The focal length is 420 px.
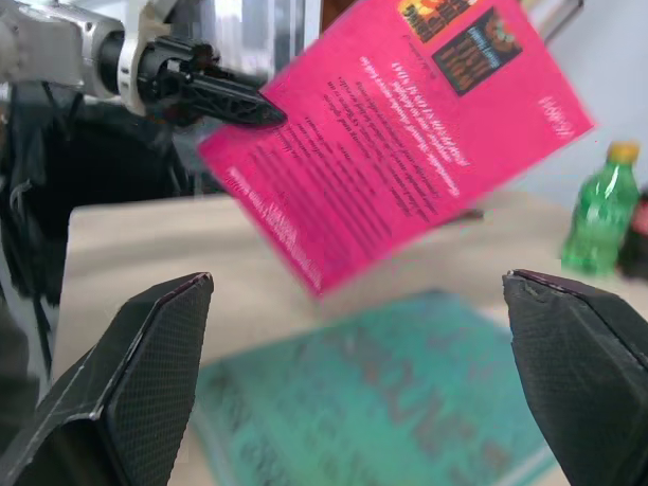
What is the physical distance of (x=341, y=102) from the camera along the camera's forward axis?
0.284m

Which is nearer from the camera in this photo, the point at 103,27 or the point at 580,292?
the point at 580,292

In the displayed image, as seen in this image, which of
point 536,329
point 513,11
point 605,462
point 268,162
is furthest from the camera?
point 268,162

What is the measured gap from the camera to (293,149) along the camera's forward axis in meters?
0.300

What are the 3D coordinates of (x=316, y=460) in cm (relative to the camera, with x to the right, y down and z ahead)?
(-0.4, 12.0, 23.0)

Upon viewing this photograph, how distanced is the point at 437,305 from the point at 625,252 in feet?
0.883

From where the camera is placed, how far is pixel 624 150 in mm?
459

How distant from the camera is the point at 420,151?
28.2cm

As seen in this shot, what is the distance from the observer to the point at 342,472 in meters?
0.224

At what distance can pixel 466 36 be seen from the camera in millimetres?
257

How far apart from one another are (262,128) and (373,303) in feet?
0.713

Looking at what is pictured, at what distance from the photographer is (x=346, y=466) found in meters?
0.228

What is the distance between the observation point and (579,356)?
0.071 m

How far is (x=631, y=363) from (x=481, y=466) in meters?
0.204

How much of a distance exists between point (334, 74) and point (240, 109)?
69 mm

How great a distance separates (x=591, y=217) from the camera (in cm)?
47.5

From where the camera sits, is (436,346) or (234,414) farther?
(436,346)

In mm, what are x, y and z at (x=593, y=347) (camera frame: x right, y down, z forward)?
(44, 17, 67)

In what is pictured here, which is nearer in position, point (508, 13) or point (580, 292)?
point (580, 292)

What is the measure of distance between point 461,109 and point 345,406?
20.6 centimetres

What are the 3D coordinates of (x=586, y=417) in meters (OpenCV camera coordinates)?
(0.044, 0.029, 0.069)

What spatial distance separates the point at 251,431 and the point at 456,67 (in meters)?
0.258

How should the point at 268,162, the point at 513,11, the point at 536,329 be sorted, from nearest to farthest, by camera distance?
1. the point at 536,329
2. the point at 513,11
3. the point at 268,162
